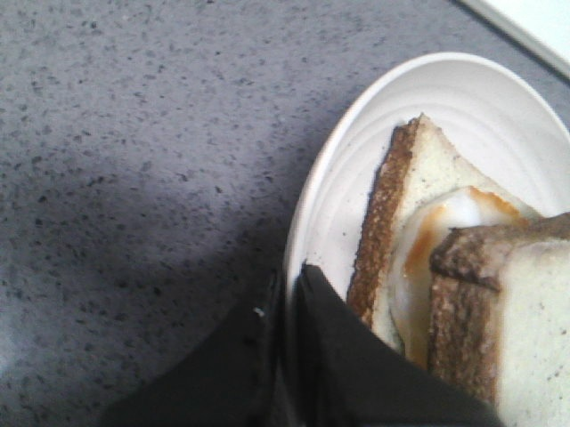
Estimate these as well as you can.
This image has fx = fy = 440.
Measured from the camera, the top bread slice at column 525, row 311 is 136mm away.
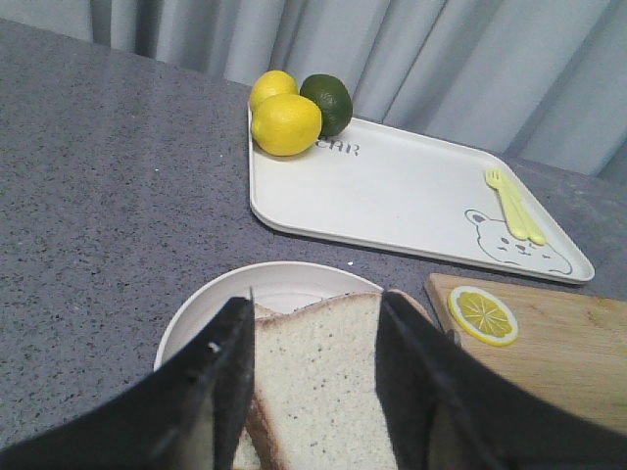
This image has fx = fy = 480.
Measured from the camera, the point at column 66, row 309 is 291mm away.
